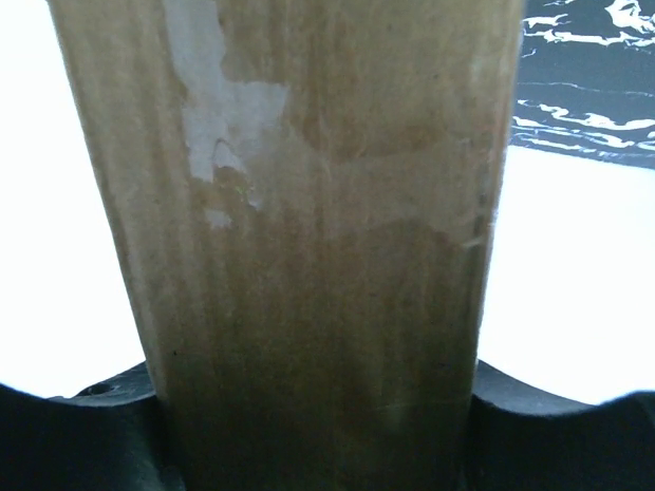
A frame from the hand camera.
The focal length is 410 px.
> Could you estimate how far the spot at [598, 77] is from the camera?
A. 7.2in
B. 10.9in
B.
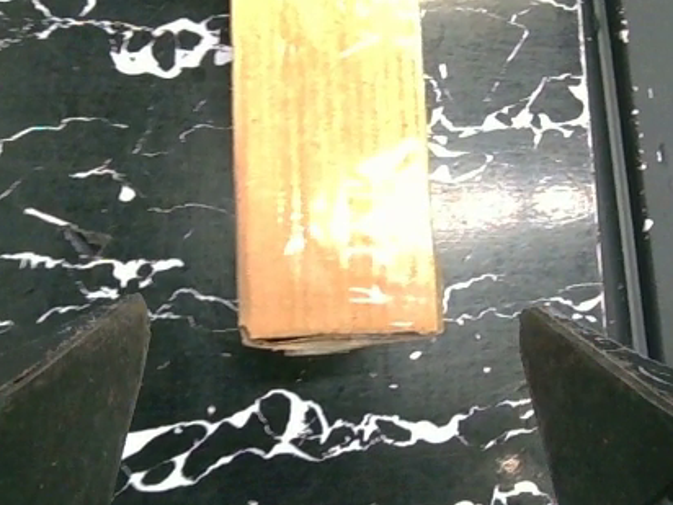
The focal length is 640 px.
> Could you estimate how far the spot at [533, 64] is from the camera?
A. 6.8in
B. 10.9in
B.
